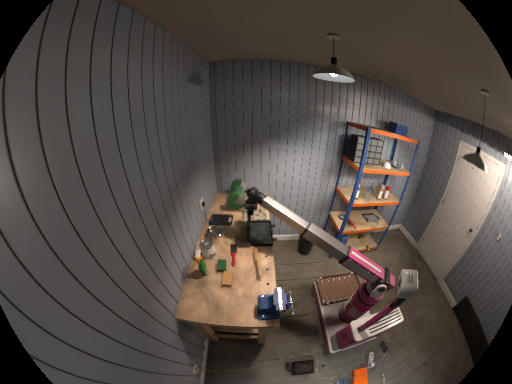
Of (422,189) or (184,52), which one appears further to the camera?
(422,189)

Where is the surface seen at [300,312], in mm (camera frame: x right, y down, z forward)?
(491, 1330, 1483)

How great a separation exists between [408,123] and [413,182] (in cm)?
109.9

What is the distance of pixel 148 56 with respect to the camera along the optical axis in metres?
0.476

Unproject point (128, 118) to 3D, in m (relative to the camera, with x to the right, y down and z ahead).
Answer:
(-0.489, -0.282, 0.472)

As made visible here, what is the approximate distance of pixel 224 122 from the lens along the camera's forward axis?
1692 millimetres

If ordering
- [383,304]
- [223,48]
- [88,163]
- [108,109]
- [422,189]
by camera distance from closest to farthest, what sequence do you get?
[88,163] → [108,109] → [223,48] → [383,304] → [422,189]

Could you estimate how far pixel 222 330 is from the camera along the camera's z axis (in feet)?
3.715

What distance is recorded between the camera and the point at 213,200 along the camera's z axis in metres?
1.876

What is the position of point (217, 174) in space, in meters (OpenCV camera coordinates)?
(-0.466, -0.212, 1.995)

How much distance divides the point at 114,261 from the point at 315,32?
147.2 cm

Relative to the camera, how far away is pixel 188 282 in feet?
3.156

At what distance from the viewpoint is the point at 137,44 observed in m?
0.374

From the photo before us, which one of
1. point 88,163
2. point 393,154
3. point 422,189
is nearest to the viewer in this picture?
point 88,163

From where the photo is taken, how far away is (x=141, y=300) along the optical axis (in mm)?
495

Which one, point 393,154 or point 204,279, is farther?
point 393,154

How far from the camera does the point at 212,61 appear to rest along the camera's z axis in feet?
4.333

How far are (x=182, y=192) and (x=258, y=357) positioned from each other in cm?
165.2

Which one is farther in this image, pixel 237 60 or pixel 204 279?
pixel 237 60

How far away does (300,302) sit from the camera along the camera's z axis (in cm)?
159.6

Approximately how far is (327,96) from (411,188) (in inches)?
89.95

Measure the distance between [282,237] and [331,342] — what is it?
1.683m

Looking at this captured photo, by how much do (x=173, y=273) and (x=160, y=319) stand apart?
0.984 feet
